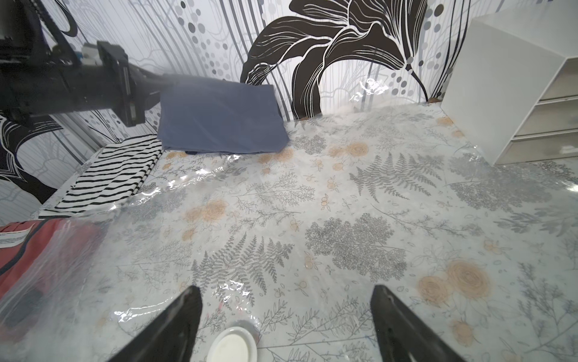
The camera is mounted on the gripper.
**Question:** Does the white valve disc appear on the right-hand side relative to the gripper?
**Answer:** No.

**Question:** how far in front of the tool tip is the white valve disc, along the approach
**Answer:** 6.5 cm.

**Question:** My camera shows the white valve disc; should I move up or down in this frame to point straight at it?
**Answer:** Down.

